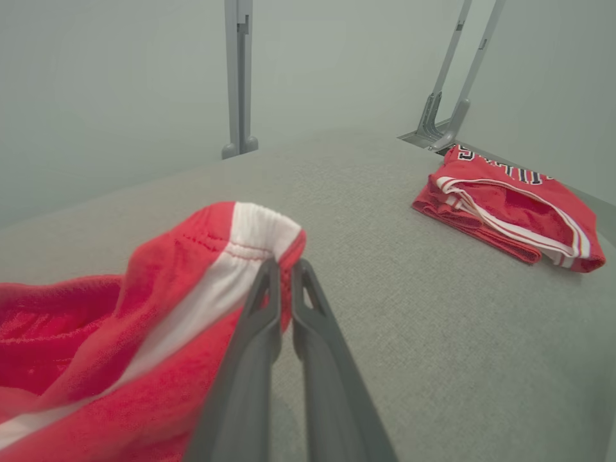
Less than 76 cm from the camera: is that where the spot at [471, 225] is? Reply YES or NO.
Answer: YES.
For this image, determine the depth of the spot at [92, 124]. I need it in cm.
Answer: 55 cm.
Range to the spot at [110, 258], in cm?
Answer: 25 cm.
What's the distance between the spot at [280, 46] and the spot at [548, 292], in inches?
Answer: 28 in.
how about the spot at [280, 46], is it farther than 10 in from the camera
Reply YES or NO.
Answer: YES.
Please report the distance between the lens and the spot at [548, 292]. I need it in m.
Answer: 0.31 m.
